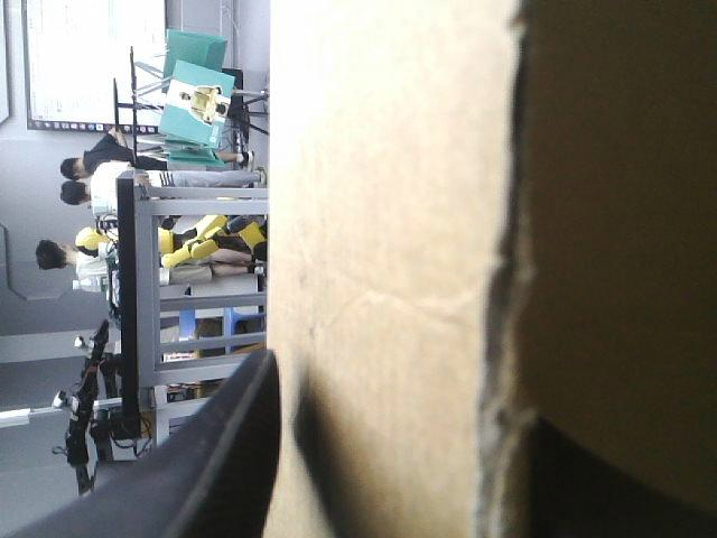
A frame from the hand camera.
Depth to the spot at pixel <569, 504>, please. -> roughly 6.3 centimetres
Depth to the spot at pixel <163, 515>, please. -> roughly 6.2 centimetres
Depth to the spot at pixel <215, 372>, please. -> roughly 246.9 centimetres
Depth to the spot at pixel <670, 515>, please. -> roughly 6.1 centimetres
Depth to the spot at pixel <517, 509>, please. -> roughly 6.7 centimetres
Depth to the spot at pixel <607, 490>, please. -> roughly 6.7 centimetres
